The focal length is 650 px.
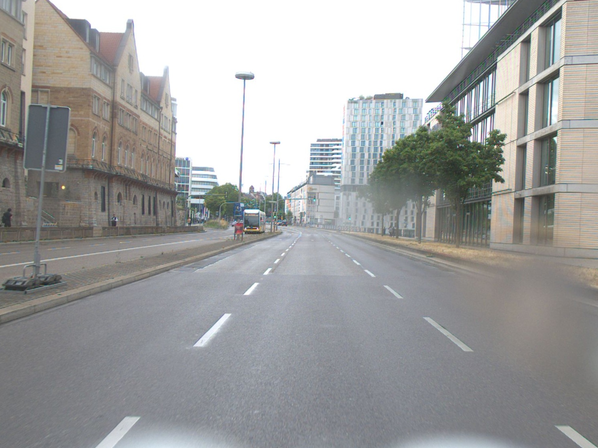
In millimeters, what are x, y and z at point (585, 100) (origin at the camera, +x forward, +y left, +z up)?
(38163, -17087, 7012)

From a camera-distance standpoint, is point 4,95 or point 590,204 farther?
point 4,95

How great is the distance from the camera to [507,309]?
12.3 m

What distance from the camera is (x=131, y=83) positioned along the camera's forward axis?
2828 inches

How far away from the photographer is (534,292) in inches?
602

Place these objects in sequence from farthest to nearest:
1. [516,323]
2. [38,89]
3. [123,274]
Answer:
[38,89]
[123,274]
[516,323]

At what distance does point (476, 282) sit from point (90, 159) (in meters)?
50.0

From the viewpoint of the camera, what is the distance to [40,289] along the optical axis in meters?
12.8

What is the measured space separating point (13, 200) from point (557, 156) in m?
35.9

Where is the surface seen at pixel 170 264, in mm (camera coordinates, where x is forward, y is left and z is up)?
(21927, 4281, -1281)

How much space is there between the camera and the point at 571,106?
124ft

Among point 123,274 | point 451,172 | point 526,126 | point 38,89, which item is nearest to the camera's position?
point 123,274

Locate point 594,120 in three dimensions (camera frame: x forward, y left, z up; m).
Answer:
(37.97, -17.53, 5.84)

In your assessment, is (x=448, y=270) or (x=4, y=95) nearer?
(x=448, y=270)

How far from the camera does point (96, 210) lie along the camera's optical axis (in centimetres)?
6280

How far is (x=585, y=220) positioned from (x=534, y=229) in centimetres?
547

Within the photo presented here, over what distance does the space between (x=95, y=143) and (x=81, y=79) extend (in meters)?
5.93

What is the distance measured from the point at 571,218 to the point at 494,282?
22380 mm

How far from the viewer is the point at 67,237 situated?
1772 inches

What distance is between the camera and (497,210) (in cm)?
5135

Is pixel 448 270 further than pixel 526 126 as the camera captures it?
No

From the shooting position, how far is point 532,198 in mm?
43474

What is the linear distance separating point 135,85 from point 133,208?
1321cm
